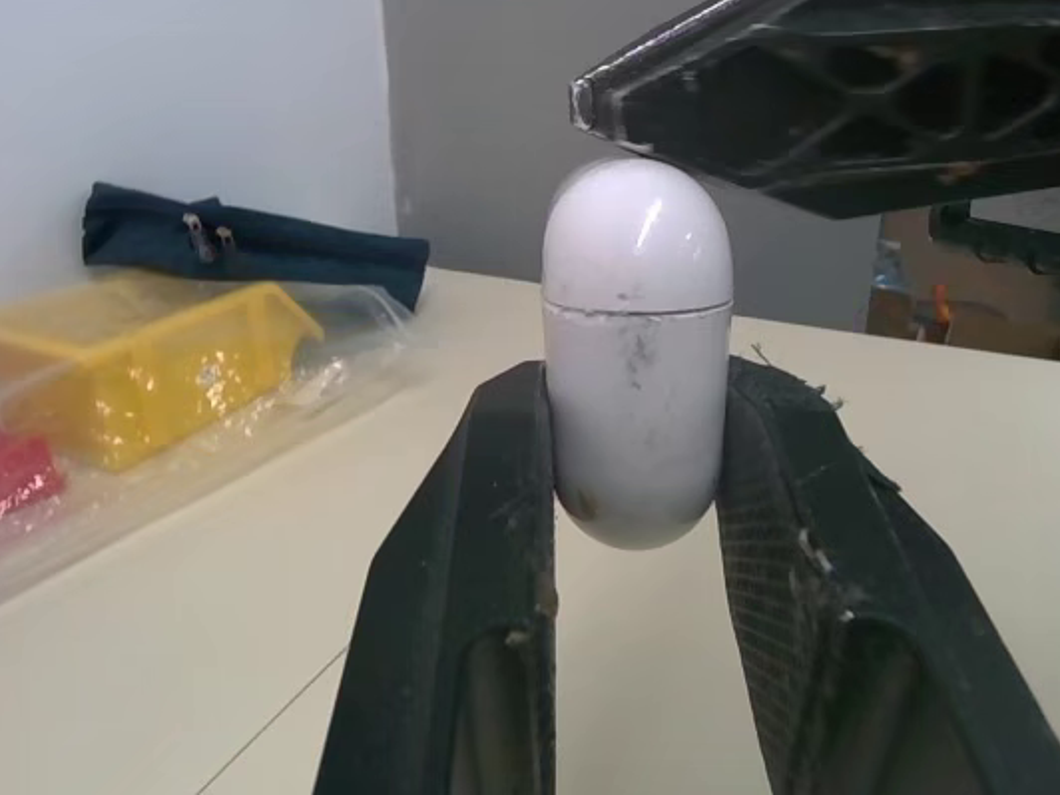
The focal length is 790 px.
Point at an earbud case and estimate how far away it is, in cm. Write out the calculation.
Location: (636, 355)
Opposite edges: (637, 160), (637, 548)
Apparent span = 548 - 160 = 388 px
Physical span ≈ 4.2 cm
Depth = focal length * physical span / apparent span = 790 * 4.2 / 388 = 8.6 cm
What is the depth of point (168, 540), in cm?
39.1
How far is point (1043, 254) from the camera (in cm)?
11.4
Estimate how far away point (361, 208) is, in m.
0.86
